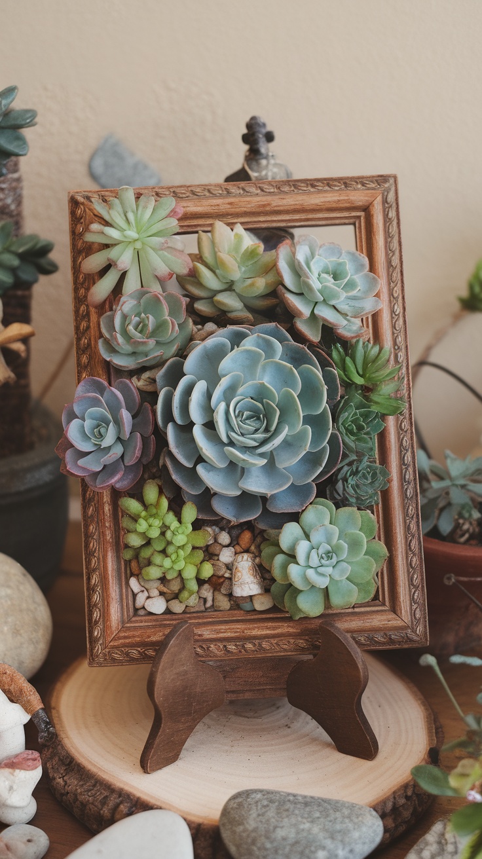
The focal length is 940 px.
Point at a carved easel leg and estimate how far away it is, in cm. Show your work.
Location: (179, 696)
Endpoints: (160, 768), (190, 626)
Span in the image = √((190 − 160)² + (768 − 626)²) = 145 px
True span ≈ 7.3 cm
Depth = focal length × true span ÷ span in the image = 940 × 7.3 ÷ 145 = 47.3 cm
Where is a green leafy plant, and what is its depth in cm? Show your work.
Location: (324, 559)
Endpoints: (272, 588), (375, 531)
Span in the image = √((375 − 272)² + (588 − 531)²) = 118 px
True span ≈ 6.1 cm
Depth = focal length × true span ÷ span in the image = 940 × 6.1 ÷ 118 = 48.6 cm
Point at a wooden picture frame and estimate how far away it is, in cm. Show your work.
Location: (391, 442)
Endpoints: (241, 660), (293, 179)
Span in the image = √((293 − 241)² + (660 − 179)²) = 484 px
True span ≈ 25.9 cm
Depth = focal length × true span ÷ span in the image = 940 × 25.9 ÷ 484 = 50.3 cm
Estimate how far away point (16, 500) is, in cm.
62.5
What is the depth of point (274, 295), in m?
0.499
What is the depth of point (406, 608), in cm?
50.4
